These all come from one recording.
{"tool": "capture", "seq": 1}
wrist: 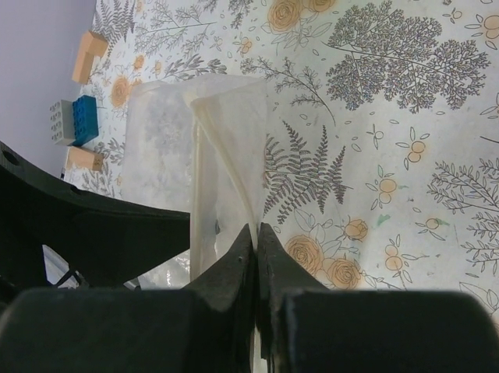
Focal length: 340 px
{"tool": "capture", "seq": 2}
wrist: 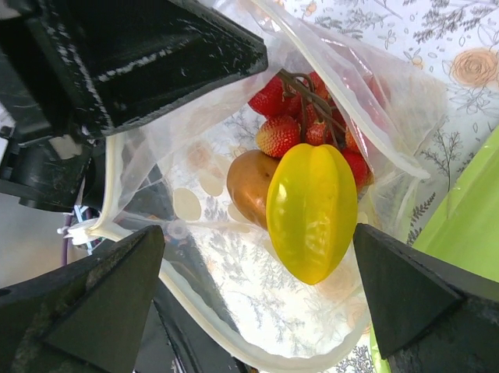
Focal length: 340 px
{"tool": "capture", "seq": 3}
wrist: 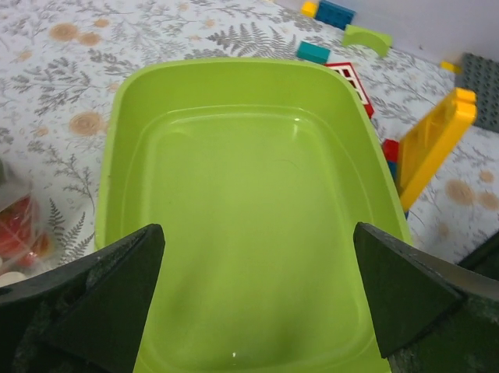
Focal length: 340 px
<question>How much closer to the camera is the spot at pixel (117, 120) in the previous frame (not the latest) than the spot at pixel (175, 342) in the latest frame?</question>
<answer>18.3 centimetres</answer>
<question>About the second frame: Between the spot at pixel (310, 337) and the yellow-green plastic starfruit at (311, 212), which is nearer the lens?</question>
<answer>The yellow-green plastic starfruit at (311, 212)</answer>
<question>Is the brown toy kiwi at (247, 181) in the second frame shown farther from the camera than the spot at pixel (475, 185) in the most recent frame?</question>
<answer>No</answer>
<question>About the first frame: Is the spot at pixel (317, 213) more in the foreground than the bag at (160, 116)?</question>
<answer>Yes</answer>
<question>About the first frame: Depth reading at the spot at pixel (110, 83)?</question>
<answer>Roughly 51.0 centimetres</answer>
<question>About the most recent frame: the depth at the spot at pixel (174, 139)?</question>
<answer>Roughly 43.3 centimetres</answer>
